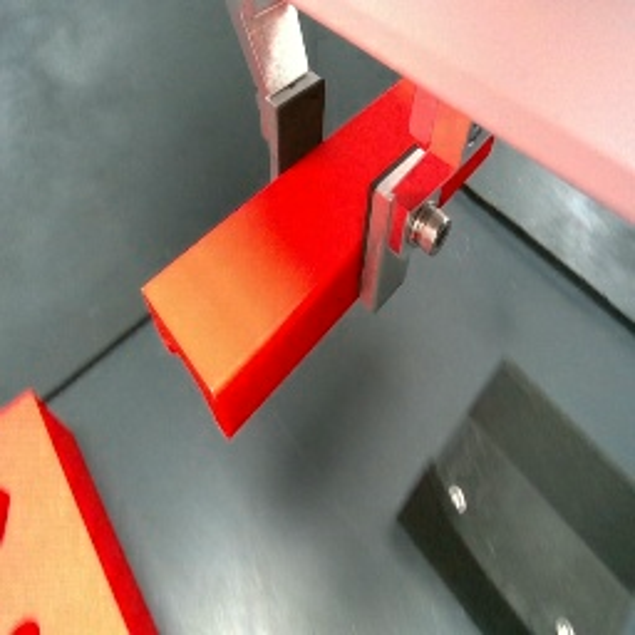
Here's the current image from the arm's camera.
### How far does the board at pixel (x=50, y=509) sit from point (x=142, y=380) (inches)?
roughly 3.9 inches

### How much distance separates the camera from the board at pixel (x=50, y=509) (inches)?
roughly 8.0 inches

### Which is the closer of the two, point (x=122, y=509) or point (x=266, y=231)?
point (x=266, y=231)

### When you look at this photo, can you tell me which of the two, point (x=142, y=380) or the dark fixture at pixel (x=534, y=522), is positioned farther away from the camera that took it?
point (x=142, y=380)

### Point (x=174, y=31) is how far from the camera (inches)?
roughly 11.8 inches

### Measure the dark fixture at pixel (x=534, y=522) to point (x=174, y=31), straight line. In inches, please.
roughly 14.5 inches

### Which one is deeper in the image, point (x=472, y=338) or point (x=308, y=517)?
point (x=472, y=338)

